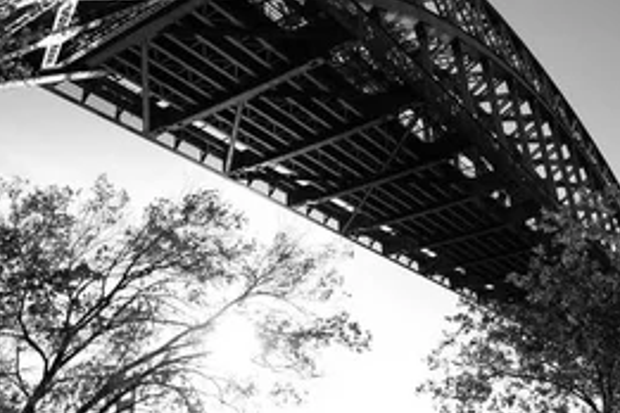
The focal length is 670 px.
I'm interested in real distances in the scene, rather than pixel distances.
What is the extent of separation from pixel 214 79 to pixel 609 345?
13324 mm

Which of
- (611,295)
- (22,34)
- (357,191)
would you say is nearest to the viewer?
(22,34)

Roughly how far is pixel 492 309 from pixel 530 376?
9.02 feet

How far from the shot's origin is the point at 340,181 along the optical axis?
25.0 m

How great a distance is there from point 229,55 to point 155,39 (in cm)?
204

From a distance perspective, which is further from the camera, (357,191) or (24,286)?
(357,191)

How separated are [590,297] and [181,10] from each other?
13.7 metres

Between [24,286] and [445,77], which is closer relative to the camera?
[24,286]

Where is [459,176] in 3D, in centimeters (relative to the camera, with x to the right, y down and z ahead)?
(517, -112, 2323)

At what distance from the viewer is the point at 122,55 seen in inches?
703

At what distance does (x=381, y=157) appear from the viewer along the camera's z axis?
23.2 m

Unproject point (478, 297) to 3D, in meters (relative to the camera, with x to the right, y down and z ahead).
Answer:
(8.55, 4.42, 34.93)

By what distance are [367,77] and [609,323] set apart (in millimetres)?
9452

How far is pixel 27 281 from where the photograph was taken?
15.5m

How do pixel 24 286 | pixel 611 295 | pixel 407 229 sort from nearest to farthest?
pixel 24 286 < pixel 611 295 < pixel 407 229

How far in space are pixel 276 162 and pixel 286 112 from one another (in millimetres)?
3104

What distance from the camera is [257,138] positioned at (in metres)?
23.3

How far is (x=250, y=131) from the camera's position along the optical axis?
74.8 feet

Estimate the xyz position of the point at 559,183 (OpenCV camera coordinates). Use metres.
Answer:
(10.36, -1.06, 27.94)

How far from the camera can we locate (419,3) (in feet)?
74.3

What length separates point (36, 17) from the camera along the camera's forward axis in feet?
42.3

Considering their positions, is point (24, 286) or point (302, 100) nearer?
point (24, 286)

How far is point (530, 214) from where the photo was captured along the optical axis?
84.1ft
